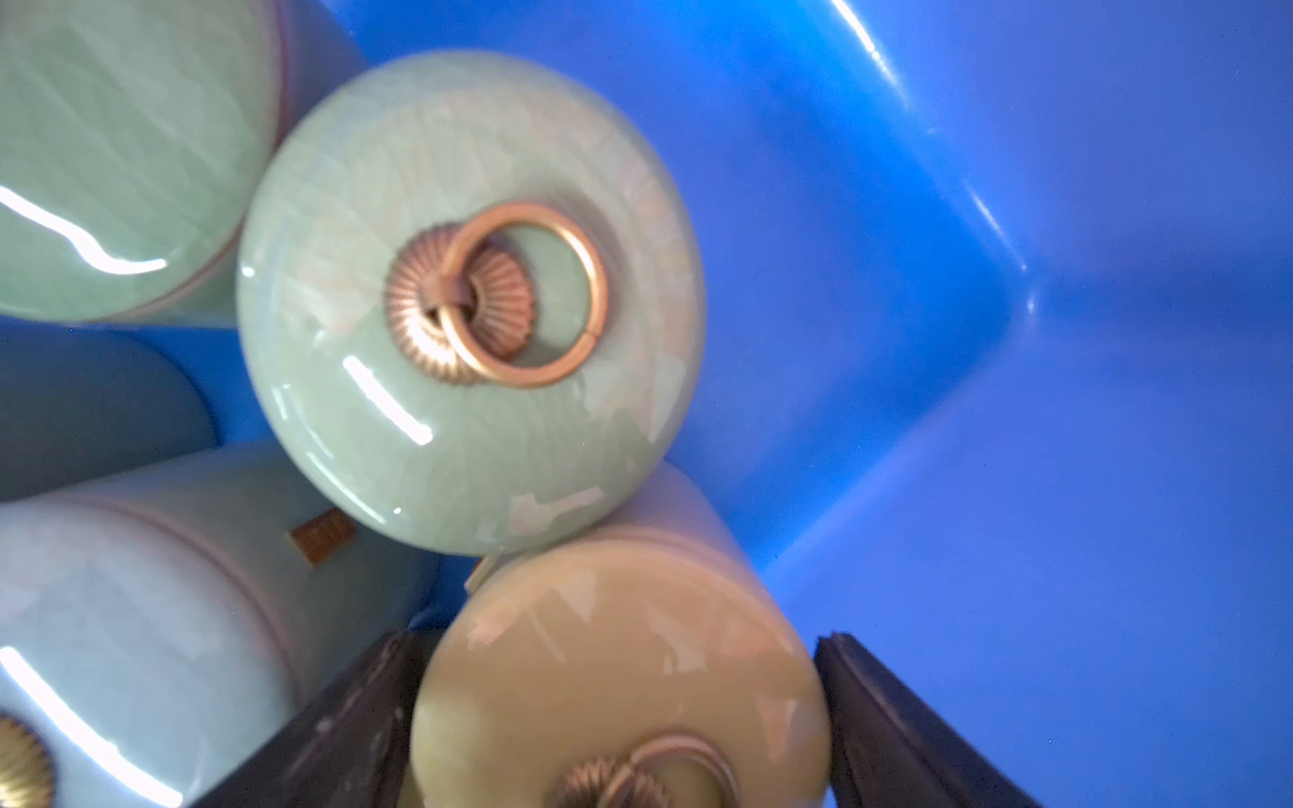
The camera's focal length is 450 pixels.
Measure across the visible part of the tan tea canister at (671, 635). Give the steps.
Actual span ≈ 5.9 cm
Edges: (444, 635), (798, 635)
Apparent span = 798 − 444 = 354 px
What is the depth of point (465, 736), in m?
0.069
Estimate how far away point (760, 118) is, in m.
0.159
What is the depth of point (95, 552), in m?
0.077
